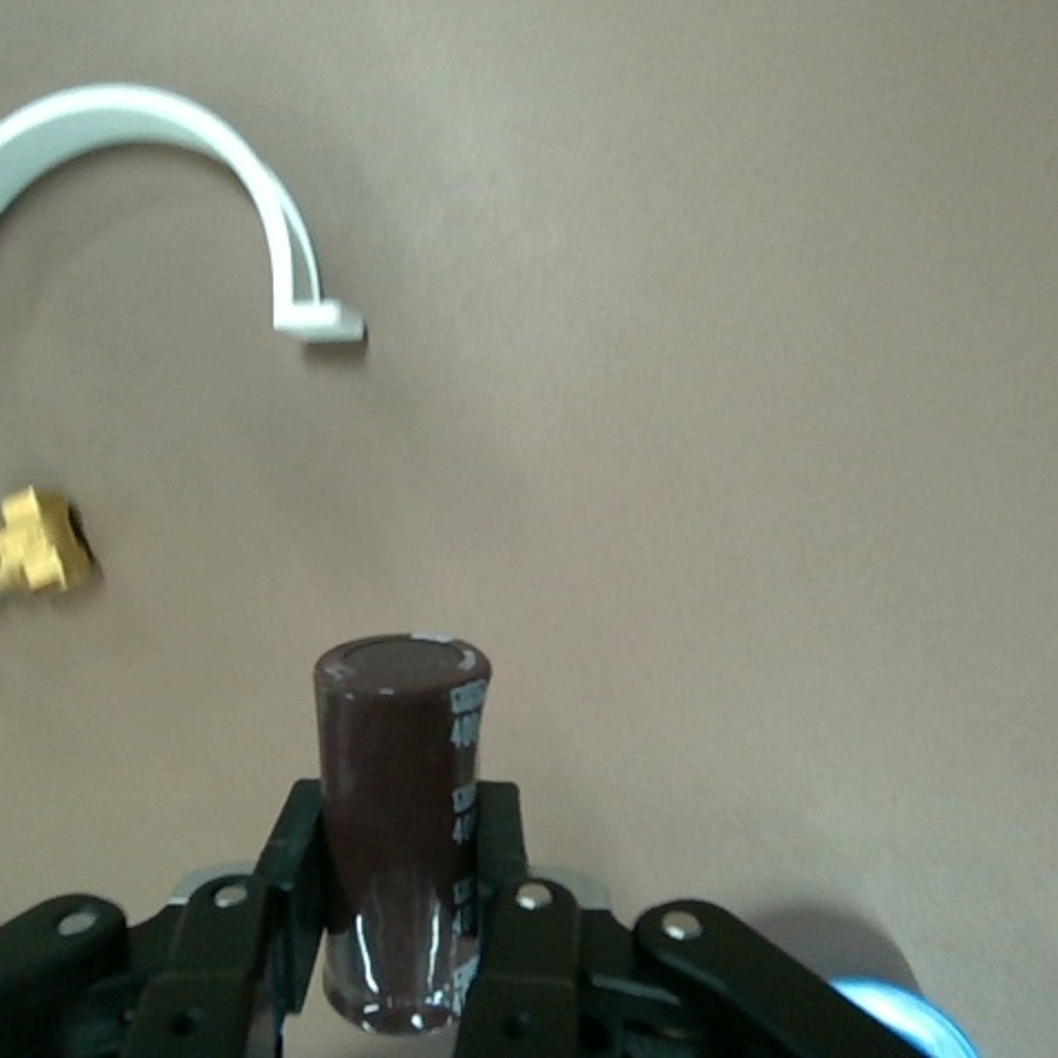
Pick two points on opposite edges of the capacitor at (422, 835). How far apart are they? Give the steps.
True span ≈ 2.5 cm
Edge pixels: (325, 835), (477, 835)
Span in the image = 477 − 325 = 152 px
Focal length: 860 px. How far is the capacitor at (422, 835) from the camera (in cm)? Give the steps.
Distance from the camera = focal length × true span ÷ span in the image = 860 × 2.5 ÷ 152 = 14.1 cm
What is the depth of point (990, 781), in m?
0.29
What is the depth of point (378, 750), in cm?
13.2
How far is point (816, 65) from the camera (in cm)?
29.8
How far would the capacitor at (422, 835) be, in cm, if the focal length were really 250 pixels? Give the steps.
Distance from the camera = focal length × true span ÷ span in the image = 250 × 2.5 ÷ 152 = 4.1 cm
